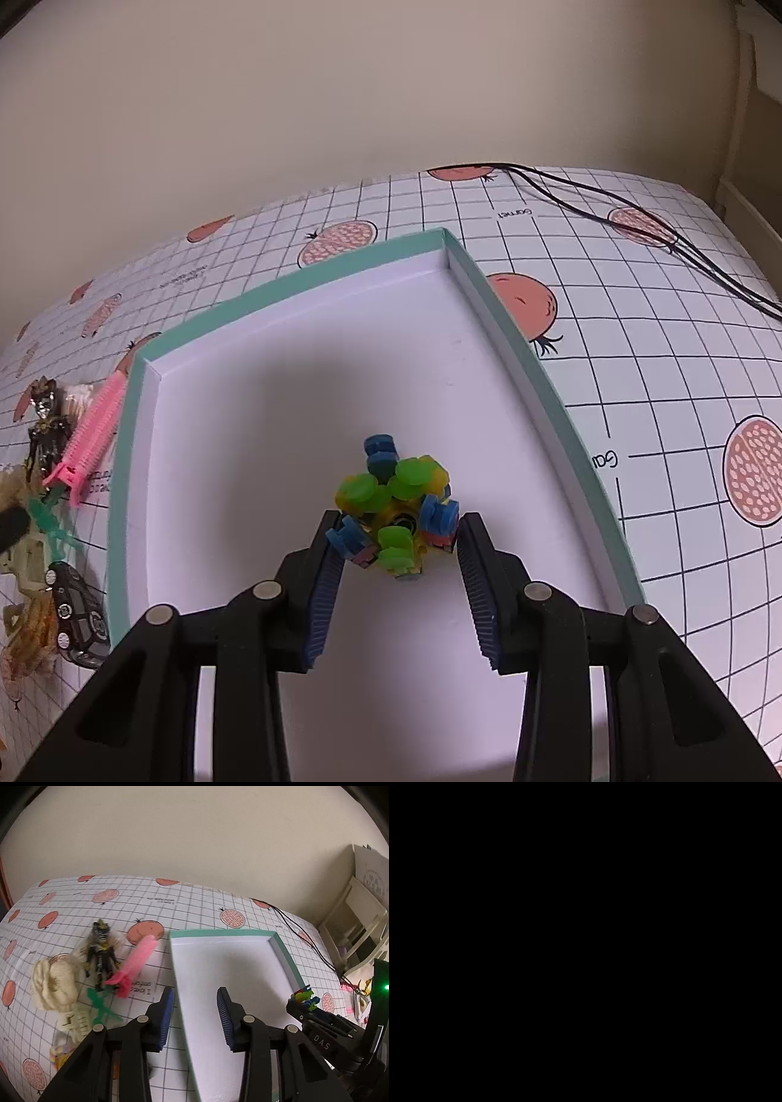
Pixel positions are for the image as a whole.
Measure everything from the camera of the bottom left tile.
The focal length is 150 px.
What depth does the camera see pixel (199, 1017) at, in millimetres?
191 millimetres.
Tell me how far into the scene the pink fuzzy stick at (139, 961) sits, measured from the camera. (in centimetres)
19.8 centimetres.
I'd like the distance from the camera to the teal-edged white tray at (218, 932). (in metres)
0.261 metres.
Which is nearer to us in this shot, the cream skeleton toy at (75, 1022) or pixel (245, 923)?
The cream skeleton toy at (75, 1022).
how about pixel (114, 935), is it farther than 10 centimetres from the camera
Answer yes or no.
Yes.
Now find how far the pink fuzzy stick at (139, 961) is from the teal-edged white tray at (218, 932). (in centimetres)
14.5 centimetres.
